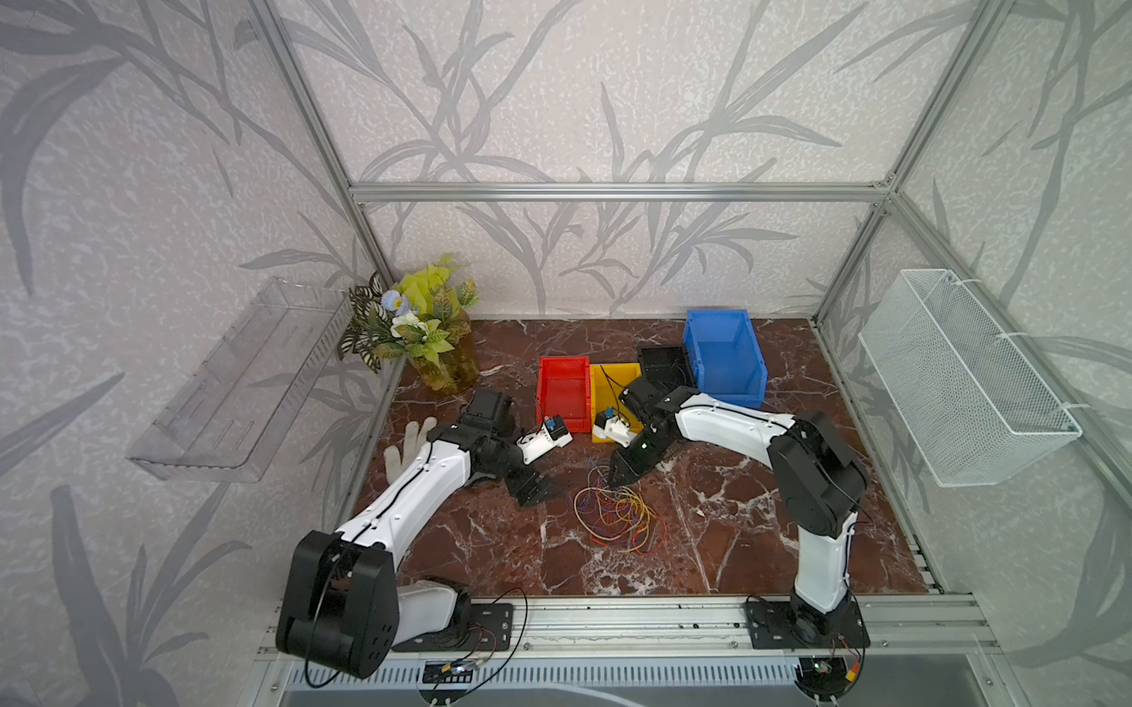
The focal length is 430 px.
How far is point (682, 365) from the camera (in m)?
1.051
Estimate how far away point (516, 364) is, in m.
1.130
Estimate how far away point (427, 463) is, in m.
0.548
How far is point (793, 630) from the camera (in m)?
0.732
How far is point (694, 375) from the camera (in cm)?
100.5
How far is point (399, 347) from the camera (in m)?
0.912
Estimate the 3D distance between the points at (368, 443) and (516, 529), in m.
0.442
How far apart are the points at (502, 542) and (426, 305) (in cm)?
51.9
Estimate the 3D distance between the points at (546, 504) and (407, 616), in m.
0.392
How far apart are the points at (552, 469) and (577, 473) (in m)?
0.055
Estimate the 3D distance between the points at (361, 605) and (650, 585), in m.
0.539
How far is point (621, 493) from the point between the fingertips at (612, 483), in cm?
3.0
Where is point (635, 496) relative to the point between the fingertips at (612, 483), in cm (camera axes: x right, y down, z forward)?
4.6, 2.2, -1.2
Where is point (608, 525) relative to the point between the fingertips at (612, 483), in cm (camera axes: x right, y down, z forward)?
-0.8, 7.9, -1.8
